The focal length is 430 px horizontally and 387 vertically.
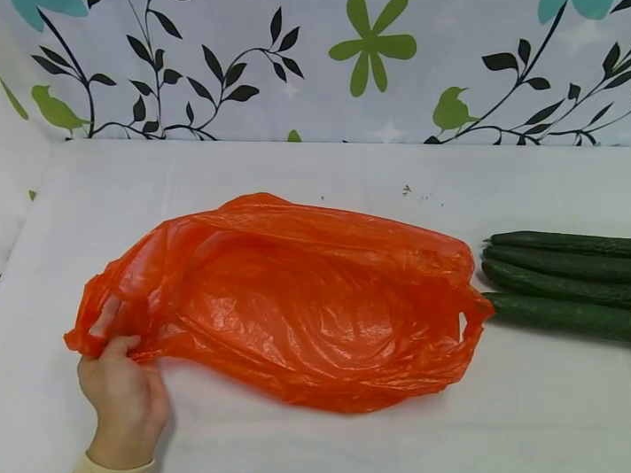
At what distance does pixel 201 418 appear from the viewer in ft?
1.38

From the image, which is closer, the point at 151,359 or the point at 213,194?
the point at 151,359

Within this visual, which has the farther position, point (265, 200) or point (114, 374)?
point (265, 200)

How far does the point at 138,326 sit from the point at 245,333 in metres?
0.12

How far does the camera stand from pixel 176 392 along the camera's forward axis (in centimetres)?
44.0

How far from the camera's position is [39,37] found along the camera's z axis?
1.651 feet

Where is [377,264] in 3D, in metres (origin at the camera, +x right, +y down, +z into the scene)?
(0.058, 0.030, 0.407)

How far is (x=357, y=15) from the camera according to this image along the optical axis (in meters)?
0.49

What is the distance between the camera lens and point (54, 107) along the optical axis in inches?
23.79

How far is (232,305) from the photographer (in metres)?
0.50

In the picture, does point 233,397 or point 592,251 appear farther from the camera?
point 592,251

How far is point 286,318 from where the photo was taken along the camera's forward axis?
489 millimetres

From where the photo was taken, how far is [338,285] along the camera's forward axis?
52.2 cm

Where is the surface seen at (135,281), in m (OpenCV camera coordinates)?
(-0.156, 0.043, 0.361)

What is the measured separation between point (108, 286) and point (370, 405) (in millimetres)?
277

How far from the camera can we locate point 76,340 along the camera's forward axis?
353 mm

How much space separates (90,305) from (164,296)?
13.2 centimetres

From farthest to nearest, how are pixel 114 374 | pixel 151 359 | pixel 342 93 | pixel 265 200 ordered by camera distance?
pixel 342 93 > pixel 265 200 > pixel 151 359 > pixel 114 374

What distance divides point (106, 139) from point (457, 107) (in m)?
0.52

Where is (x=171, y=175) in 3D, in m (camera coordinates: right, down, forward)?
(-0.210, -0.098, 0.624)

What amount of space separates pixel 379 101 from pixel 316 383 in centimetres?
41.6

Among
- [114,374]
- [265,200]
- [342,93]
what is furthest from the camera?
[342,93]

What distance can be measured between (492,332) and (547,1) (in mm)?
390
